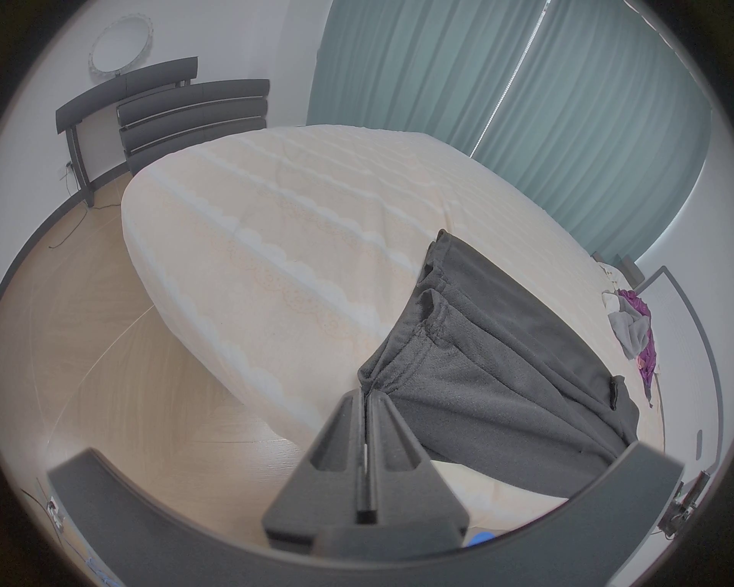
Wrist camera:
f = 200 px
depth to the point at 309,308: 13.1 centimeters.
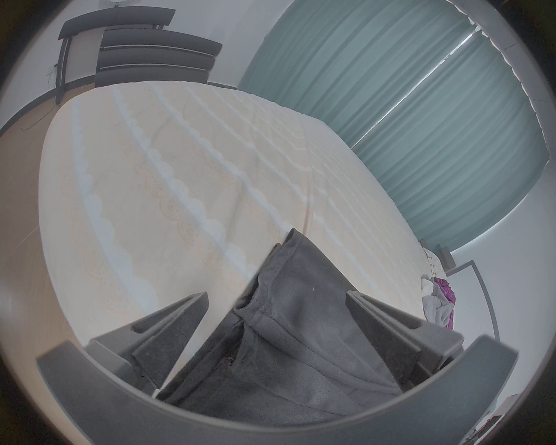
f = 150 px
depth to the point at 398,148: 108.2 centimeters.
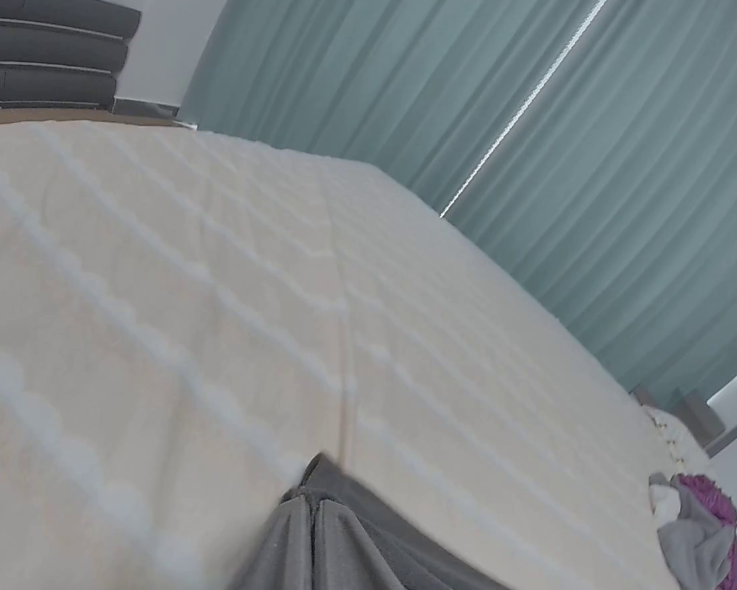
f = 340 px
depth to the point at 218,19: 155.9 centimeters.
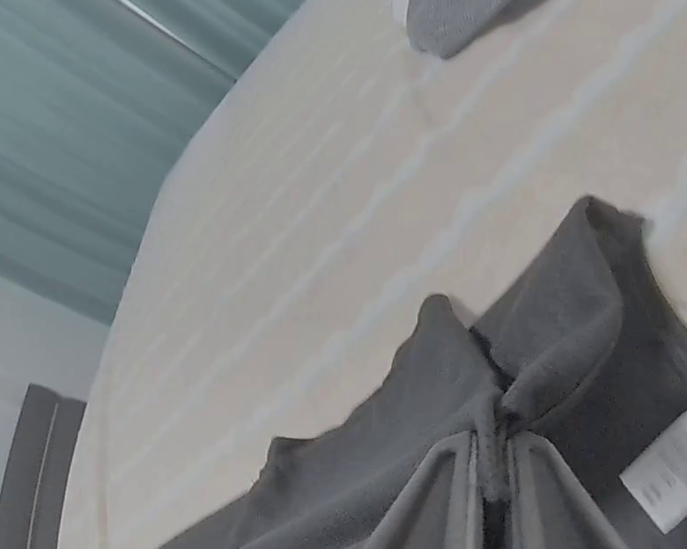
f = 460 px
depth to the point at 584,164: 16.8 centimeters.
